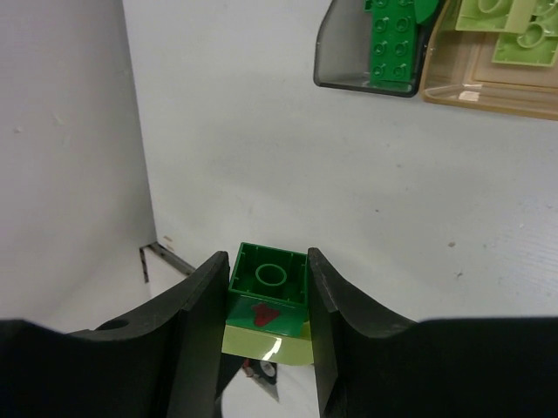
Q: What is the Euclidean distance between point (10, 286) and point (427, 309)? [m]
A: ~0.662 m
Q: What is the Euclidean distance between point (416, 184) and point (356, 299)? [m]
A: ~0.226 m
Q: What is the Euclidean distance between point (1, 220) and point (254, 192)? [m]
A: ~0.437 m
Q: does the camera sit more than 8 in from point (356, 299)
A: no
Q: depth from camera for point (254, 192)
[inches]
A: ~17.3 in
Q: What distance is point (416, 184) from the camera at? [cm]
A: ~29.0 cm
